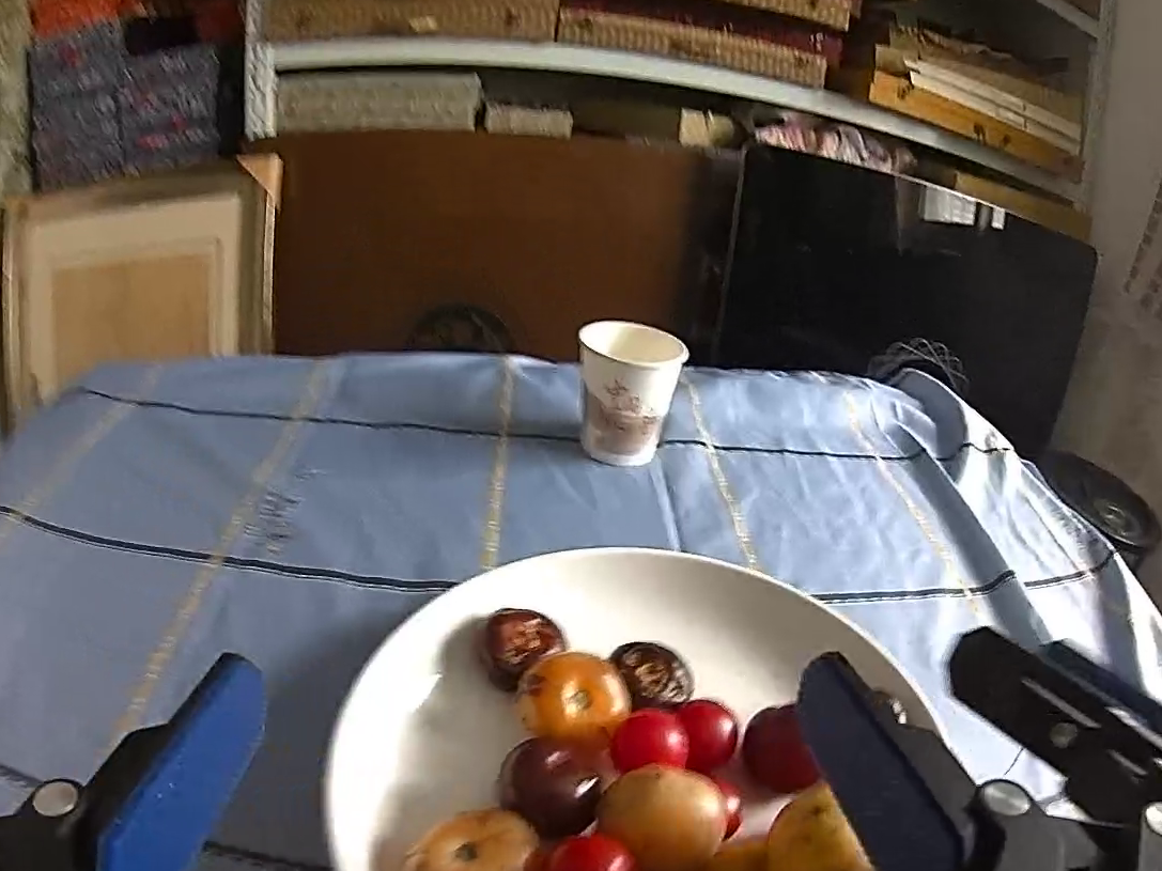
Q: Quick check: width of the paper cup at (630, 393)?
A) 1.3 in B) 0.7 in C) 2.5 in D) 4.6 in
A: C) 2.5 in
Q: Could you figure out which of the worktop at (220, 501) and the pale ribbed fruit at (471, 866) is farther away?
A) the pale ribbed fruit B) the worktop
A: B) the worktop
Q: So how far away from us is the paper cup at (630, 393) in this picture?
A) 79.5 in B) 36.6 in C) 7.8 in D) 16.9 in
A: D) 16.9 in
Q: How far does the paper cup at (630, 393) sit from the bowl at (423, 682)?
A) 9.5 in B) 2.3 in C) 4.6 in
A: A) 9.5 in
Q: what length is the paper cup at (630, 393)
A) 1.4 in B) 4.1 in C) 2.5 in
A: B) 4.1 in
